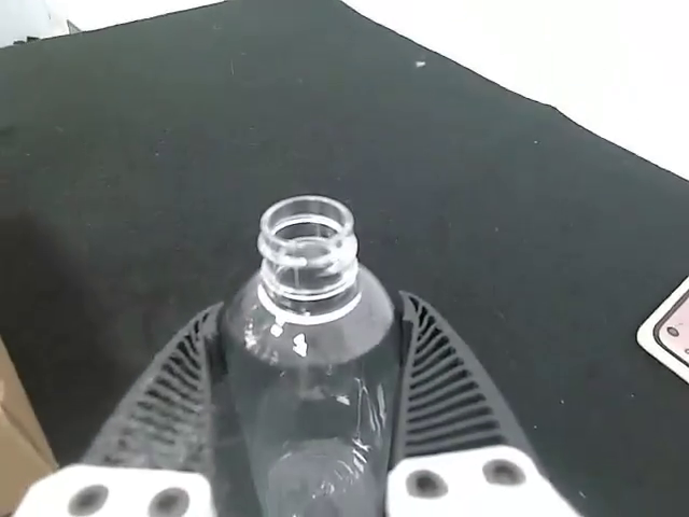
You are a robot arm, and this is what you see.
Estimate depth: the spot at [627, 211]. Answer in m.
0.273 m
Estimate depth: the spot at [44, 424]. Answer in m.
0.172 m
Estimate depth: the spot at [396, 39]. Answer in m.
0.384 m
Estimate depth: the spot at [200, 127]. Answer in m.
0.288 m
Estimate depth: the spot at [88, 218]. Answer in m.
0.235 m
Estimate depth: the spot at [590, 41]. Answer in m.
0.348 m
